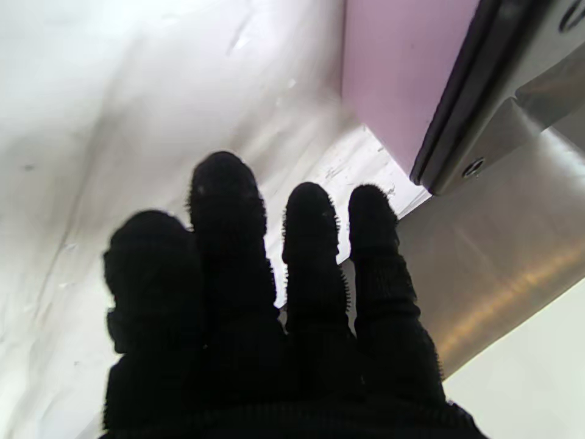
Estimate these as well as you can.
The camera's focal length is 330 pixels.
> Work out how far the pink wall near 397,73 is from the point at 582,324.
41.5 centimetres
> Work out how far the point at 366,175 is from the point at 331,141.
8.1 centimetres
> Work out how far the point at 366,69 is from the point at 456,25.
5.6 centimetres
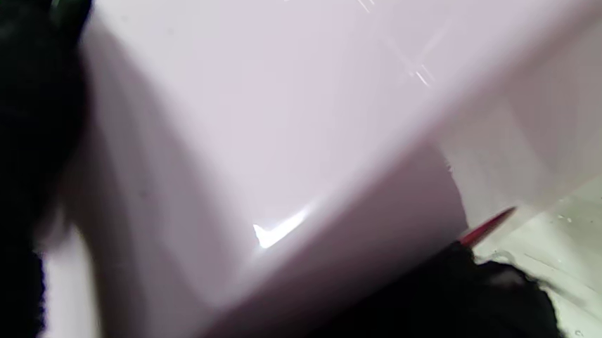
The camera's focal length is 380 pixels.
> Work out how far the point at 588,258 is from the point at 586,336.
5.7 centimetres
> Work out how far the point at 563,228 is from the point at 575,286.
3.8 centimetres
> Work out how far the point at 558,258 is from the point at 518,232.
5.7 centimetres
